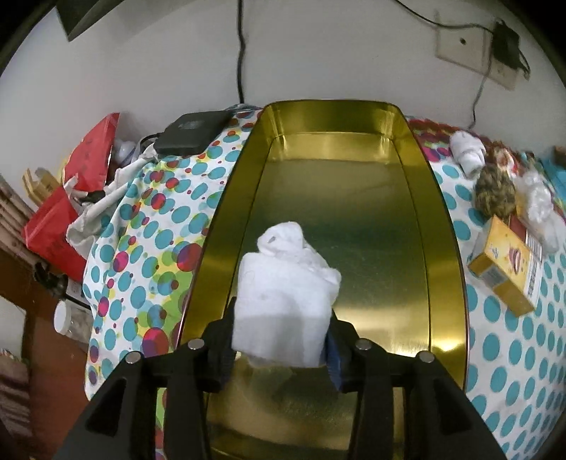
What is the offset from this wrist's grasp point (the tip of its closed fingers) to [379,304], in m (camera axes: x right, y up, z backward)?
(0.071, -0.008, -0.010)

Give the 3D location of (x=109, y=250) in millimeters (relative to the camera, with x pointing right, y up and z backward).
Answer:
(-228, -8, -227)

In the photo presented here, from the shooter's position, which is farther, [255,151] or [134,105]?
[134,105]

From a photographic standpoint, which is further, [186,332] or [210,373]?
[186,332]

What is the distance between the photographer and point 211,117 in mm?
296

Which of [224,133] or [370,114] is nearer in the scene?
[370,114]

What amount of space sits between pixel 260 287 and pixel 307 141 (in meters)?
0.210

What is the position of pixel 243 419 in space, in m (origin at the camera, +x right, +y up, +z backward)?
(-0.025, -0.122, -0.115)

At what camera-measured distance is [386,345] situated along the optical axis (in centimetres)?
12.5

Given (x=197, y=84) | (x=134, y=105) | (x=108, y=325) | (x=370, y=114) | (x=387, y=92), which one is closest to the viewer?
(x=108, y=325)

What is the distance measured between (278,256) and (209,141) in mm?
253

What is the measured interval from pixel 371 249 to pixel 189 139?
283 millimetres

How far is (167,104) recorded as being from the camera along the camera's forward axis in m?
0.309

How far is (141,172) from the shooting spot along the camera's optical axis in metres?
0.280

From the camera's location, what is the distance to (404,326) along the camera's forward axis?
12.8 centimetres

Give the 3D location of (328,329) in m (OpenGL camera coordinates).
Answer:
(0.022, -0.038, -0.091)

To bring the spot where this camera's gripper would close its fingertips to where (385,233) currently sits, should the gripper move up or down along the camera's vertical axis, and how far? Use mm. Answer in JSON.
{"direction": "up", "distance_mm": 44}

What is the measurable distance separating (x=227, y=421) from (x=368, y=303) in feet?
0.443

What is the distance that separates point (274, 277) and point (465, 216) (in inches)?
8.03

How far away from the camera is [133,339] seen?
160 millimetres

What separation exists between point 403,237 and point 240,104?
321mm

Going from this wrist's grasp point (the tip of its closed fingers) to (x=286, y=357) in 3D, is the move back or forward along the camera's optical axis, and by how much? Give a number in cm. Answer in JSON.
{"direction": "back", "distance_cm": 4.6}

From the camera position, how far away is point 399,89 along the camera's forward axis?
22.6 cm

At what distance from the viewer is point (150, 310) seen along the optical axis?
0.173 metres

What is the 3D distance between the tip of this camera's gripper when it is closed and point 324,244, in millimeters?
65

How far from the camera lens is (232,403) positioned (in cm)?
12.2

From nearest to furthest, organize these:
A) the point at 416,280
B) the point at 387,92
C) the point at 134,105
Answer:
the point at 416,280
the point at 387,92
the point at 134,105
